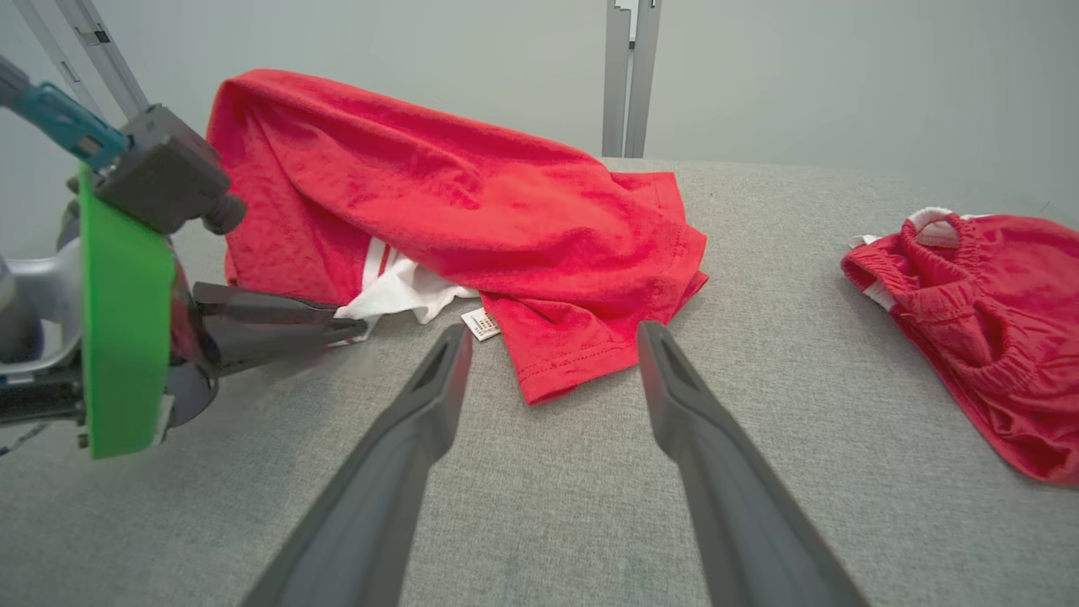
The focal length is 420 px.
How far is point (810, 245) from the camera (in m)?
0.302
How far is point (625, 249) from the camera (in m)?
0.253
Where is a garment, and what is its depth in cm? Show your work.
Location: (438, 195)
Endpoints: (424, 323), (479, 121)
Span in pixels = √((479 − 424)² + (323 − 121)²) = 209 px
True span ≈ 14.4 cm
Depth = focal length × true span ÷ span in pixels = 420 × 14.4 ÷ 209 = 28.9 cm
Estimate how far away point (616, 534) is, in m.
0.175
